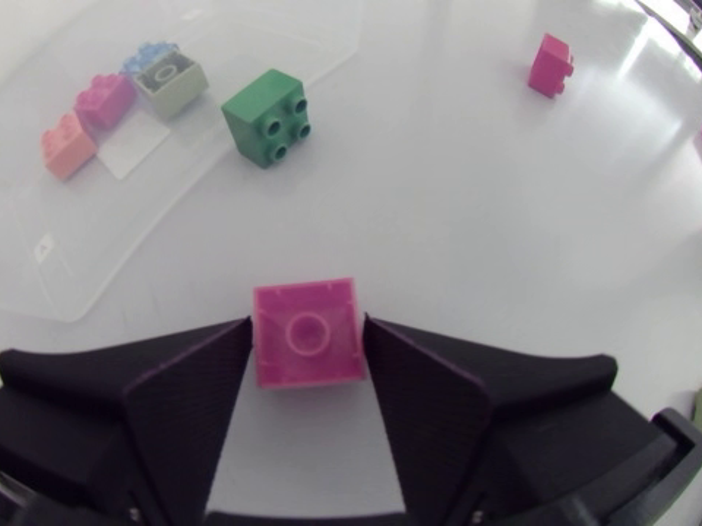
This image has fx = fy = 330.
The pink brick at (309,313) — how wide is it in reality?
32mm wide.

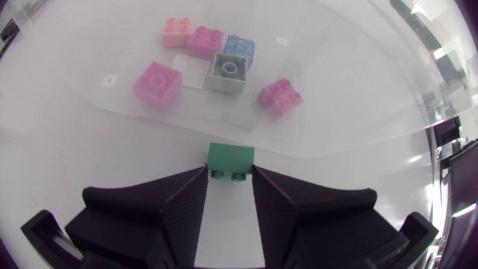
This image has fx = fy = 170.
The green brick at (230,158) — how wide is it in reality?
19mm wide.

